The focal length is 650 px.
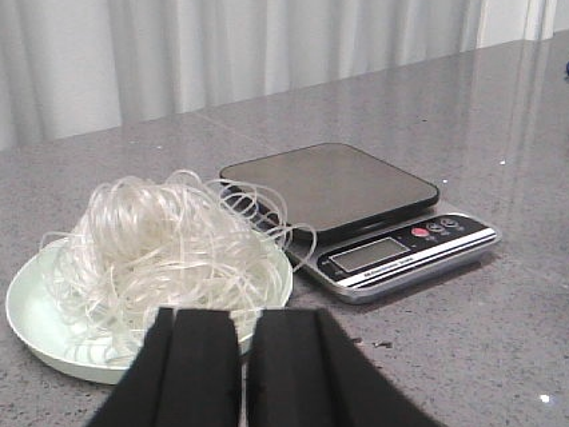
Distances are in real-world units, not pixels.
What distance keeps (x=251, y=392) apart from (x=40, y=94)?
72.7 centimetres

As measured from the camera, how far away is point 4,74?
0.702m

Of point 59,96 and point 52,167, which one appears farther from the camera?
point 59,96

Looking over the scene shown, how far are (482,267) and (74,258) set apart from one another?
0.284 meters

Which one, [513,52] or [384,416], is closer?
[384,416]

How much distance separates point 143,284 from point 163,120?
18.17 inches

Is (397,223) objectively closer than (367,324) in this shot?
No

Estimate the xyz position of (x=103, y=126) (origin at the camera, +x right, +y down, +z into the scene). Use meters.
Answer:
(-0.216, -0.105, 0.772)

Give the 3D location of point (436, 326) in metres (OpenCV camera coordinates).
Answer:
(0.094, 0.070, 0.415)

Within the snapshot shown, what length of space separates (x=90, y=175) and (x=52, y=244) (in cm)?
18.6

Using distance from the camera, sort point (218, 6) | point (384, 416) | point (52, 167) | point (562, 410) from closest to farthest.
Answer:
1. point (384, 416)
2. point (562, 410)
3. point (52, 167)
4. point (218, 6)

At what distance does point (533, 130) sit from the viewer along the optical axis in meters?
0.752

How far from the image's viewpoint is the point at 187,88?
830mm

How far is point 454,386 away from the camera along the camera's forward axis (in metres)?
0.366

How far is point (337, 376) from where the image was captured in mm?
90

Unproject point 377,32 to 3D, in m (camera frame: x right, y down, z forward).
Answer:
(0.143, -0.281, 1.022)

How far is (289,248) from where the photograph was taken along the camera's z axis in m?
0.460

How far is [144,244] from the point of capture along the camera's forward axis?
37.1 cm

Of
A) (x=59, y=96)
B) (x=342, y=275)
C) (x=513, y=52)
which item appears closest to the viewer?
(x=342, y=275)

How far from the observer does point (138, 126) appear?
0.776 m

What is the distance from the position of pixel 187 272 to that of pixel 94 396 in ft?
0.273

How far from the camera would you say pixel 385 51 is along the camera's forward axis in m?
1.041

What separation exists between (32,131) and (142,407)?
2.410 feet
